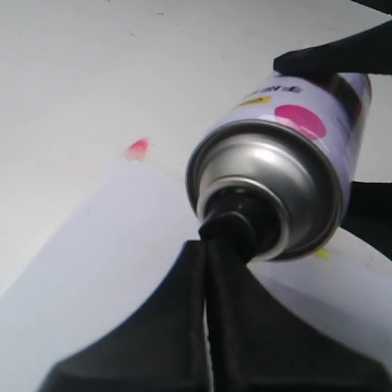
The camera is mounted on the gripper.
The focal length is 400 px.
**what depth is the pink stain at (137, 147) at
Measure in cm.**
30.4 cm

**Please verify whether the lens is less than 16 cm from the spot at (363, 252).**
no

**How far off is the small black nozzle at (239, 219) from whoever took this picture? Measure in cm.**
11.8 cm

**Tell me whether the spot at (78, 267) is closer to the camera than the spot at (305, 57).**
no

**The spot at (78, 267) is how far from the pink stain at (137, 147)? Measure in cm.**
11.1 cm

